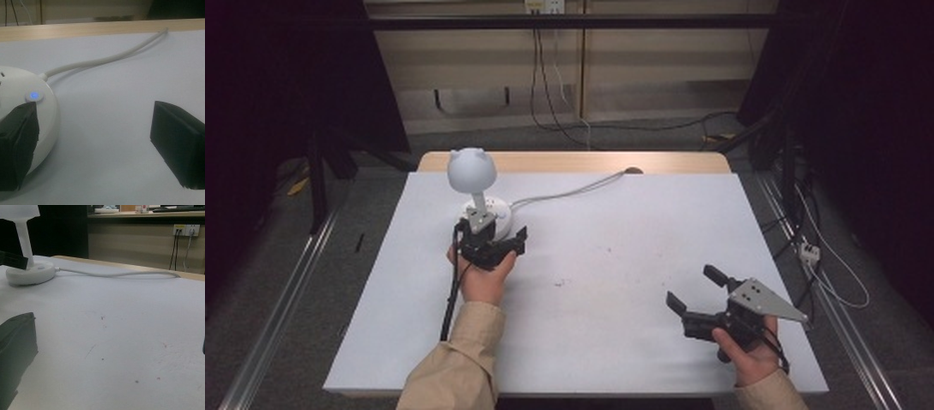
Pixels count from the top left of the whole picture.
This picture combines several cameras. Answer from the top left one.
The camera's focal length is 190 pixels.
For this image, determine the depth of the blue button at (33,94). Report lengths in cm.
The blue button at (33,94) appears at a camera distance of 14.9 centimetres.
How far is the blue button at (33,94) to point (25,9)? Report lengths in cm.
The straight-line distance between the blue button at (33,94) and point (25,9) is 125.0 centimetres.
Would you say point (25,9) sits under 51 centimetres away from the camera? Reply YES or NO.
NO.
